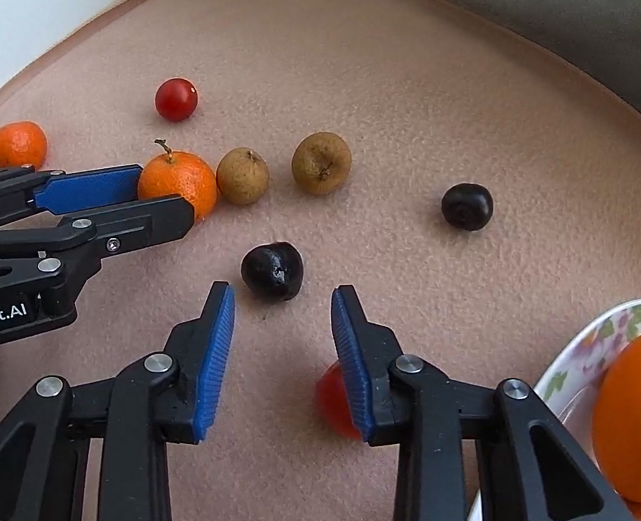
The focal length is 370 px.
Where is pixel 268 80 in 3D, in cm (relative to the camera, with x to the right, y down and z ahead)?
(-3.0, -10.8, 20.0)

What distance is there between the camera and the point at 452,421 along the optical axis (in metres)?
0.067

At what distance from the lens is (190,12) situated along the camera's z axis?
234 mm

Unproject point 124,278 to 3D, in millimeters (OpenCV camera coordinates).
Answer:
(-89, 11, 151)

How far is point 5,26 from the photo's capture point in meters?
0.166

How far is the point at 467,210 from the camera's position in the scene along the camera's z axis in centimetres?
15.3

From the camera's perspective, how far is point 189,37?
22.0 cm

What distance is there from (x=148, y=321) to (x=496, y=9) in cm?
29.0

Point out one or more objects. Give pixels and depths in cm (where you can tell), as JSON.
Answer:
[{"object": "floral plate", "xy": [590, 350]}, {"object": "dark plum", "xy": [272, 271], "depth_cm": 14.0}, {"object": "red tomato", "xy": [333, 400], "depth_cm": 11.6}]

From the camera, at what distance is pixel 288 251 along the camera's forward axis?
14.4 centimetres

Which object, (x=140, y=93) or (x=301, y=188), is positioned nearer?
(x=301, y=188)

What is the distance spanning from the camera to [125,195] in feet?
0.527

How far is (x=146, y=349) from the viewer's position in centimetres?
14.0

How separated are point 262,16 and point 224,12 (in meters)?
0.034

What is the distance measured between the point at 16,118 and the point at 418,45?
0.306m

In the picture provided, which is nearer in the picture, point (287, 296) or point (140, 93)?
point (287, 296)

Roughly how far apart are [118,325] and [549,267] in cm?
20.3

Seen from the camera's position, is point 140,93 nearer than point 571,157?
No
